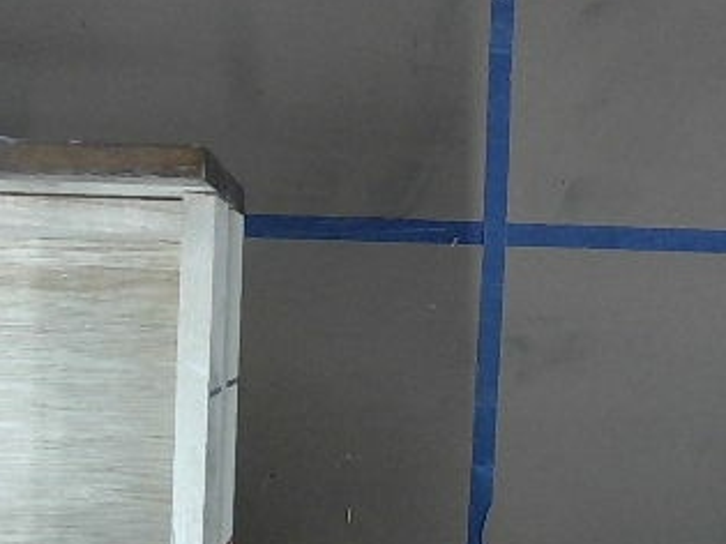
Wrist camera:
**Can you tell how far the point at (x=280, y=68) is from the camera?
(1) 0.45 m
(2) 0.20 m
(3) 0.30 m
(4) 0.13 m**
1

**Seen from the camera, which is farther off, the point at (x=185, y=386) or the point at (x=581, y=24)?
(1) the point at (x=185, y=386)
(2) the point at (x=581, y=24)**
2

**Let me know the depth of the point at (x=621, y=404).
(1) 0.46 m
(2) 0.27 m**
1

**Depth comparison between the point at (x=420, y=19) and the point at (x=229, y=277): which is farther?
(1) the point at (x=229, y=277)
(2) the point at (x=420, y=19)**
2

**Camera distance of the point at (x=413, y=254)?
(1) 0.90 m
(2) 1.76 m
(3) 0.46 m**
3

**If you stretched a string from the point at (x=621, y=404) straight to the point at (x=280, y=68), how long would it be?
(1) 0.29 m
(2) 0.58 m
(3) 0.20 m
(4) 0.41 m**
3

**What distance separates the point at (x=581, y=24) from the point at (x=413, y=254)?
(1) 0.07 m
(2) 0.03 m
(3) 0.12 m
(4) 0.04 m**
3

